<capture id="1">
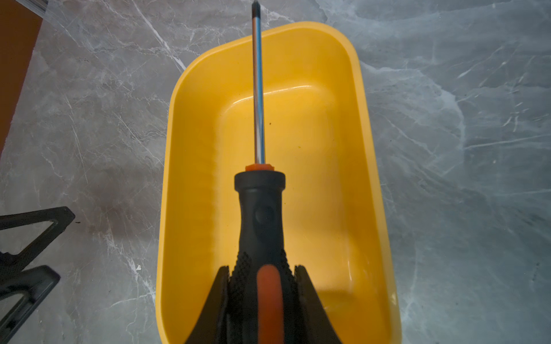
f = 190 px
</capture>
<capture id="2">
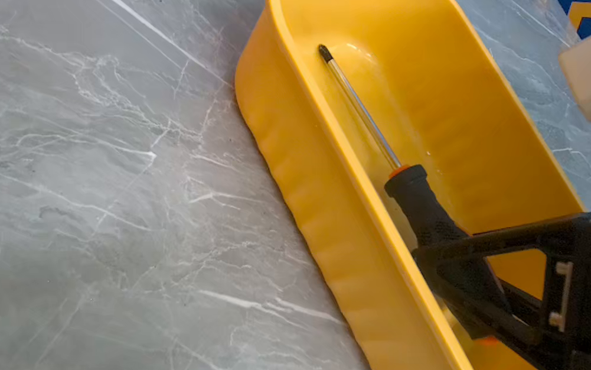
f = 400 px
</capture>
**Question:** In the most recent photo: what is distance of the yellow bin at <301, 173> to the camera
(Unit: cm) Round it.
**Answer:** The camera is 20 centimeters from the yellow bin at <301, 173>.

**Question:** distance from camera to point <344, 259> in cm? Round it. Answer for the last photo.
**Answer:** Around 19 centimeters.

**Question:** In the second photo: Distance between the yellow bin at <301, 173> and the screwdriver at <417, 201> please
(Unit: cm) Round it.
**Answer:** Around 9 centimeters, point to point.

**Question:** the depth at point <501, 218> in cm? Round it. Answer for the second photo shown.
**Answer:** 29 centimeters, roughly.

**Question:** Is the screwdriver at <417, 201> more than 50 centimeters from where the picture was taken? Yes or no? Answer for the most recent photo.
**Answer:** no

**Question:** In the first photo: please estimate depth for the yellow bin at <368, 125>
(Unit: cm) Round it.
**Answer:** It's roughly 12 centimeters from the lens.

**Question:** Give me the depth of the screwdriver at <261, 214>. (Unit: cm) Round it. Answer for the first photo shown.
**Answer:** Depth: 8 centimeters.

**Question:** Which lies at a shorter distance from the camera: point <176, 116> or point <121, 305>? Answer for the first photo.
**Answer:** It's point <176, 116>.

